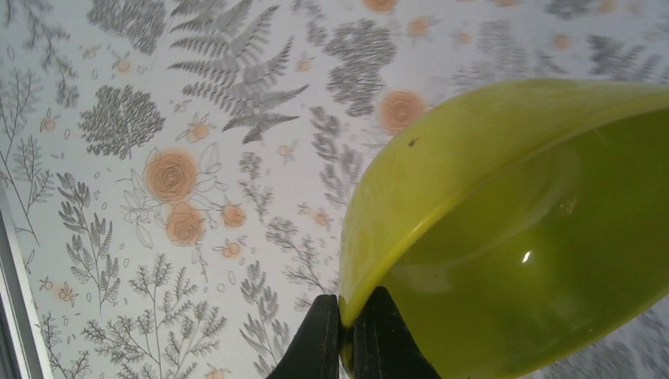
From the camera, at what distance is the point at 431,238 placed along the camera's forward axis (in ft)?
0.424

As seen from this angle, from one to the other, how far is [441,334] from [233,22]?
27.4cm

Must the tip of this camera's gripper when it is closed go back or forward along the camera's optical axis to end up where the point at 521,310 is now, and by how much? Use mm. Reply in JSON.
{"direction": "forward", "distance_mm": 45}

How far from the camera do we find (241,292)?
0.876 ft

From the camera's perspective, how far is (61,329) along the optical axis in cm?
25.4

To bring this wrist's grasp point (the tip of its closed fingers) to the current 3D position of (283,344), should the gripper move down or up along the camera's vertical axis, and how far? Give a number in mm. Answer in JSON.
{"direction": "down", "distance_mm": 87}

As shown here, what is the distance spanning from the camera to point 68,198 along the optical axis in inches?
10.22

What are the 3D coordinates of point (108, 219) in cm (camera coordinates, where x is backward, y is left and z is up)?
(-26.1, 17.7, -2.1)

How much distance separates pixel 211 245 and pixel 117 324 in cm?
9.2

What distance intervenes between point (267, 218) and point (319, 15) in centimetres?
17.5

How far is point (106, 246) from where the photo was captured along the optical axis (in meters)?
0.260

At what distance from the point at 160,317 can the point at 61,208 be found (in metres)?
0.114

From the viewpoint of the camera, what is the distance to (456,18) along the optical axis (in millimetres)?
295

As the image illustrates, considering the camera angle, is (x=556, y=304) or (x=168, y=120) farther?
(x=168, y=120)

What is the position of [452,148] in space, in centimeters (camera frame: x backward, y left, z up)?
(-7.1, -2.4, 0.9)

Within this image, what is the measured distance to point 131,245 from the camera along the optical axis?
26.2 cm

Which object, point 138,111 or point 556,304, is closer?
point 556,304

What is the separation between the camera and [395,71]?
0.944 ft

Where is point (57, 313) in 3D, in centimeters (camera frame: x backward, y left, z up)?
(-25.4, 21.2, -9.1)

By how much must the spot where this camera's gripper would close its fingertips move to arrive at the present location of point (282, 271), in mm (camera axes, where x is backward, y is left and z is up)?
(-175, 45, -29)

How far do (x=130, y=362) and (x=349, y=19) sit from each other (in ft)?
1.068

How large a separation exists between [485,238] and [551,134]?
0.289ft

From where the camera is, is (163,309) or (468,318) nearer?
(468,318)

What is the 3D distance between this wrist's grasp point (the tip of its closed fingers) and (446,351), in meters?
0.063

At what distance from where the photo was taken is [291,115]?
27.8cm
